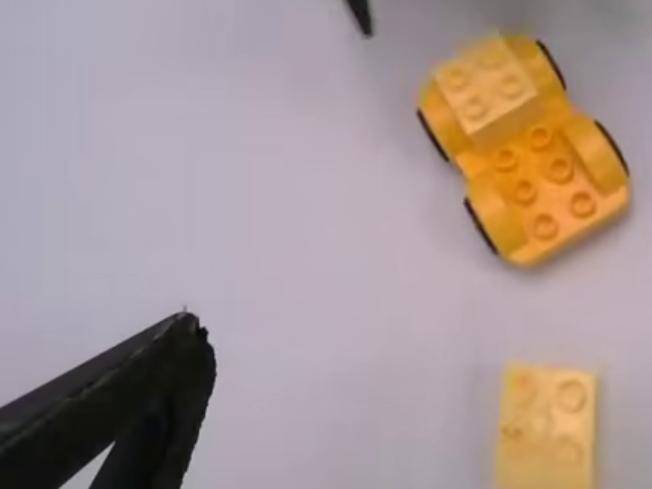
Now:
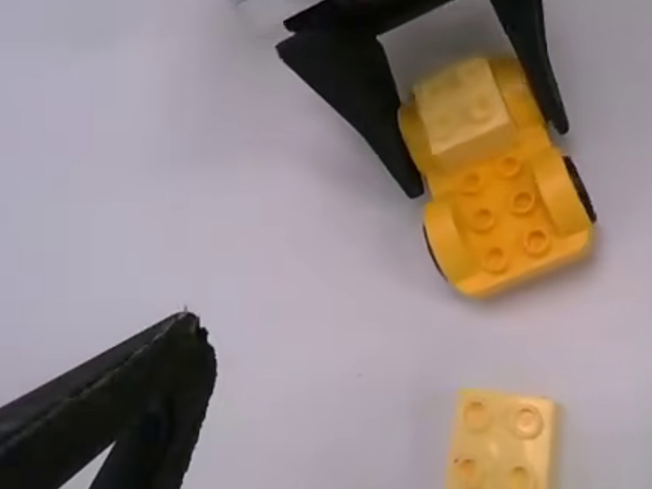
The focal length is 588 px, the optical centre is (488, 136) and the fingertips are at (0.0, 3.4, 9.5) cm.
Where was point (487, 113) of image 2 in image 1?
[517, 88]
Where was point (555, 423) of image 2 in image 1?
[597, 396]
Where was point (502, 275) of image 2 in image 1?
[552, 240]
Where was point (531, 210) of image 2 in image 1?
[569, 175]
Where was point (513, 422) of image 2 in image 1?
[558, 396]
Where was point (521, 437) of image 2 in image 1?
[567, 411]
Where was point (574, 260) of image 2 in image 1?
[614, 218]
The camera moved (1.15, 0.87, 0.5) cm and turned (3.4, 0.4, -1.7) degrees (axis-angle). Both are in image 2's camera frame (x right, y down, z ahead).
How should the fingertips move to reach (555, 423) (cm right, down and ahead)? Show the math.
Match in image 1: (597, 396)
Lens distortion: small
With the camera's turn undone = (597, 396) rotated by (-3.4, -0.4, 1.7) degrees = (587, 442)
Shift in x = 587 - 555 = 32 px
Pixels from centre = 587 - 488 = 99 px
Depth = (focal length * move right - pixels from centre * move ahead) / shift = (588 * 1.15 - 99 * 0.5) / 32 = (676.2 - 49.5) / 32 = 626.7 / 32 = 19.6 cm
Right of the camera = (x - centre x) * depth / focal length = (555 - 488) * 19.6 / 588 = 2.2 cm
Down from the camera = (y - centre y) * depth / focal length = (423 - 136) * 19.6 / 588 = 9.6 cm
From the fingertips = (right, down, depth) - fingertips = (2.2, 9.6, 19.6) - (0.0, 3.4, 9.5) = (2.2, 6.2, 10.1) cm
If I closed now, would that point be between the fingertips? no
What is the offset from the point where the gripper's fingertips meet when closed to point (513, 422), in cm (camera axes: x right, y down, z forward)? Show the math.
Match in image 1: (558, 396)
Lens distortion: small
With the camera's turn undone = (558, 396) rotated by (-3.4, -0.4, 1.7) degrees = (547, 441)
Shift in x = 547 - 513 = 34 px
Pixels from centre = 547 - 488 = 59 px
Depth = (focal length * move right - pixels from centre * move ahead) / shift = (588 * 1.15 - 59 * 0.5) / 34 = (676.2 - 29.5) / 34 = 646.7 / 34 = 19.0 cm
Right of the camera = (x - centre x) * depth / focal length = (513 - 488) * 19.0 / 588 = 0.8 cm
Down from the camera = (y - centre y) * depth / focal length = (422 - 136) * 19.0 / 588 = 9.2 cm
From the fingertips = (right, down, depth) - fingertips = (0.8, 9.2, 19.0) - (0.0, 3.4, 9.5) = (0.8, 5.8, 9.5) cm
If I closed now, would that point be between the fingertips? no
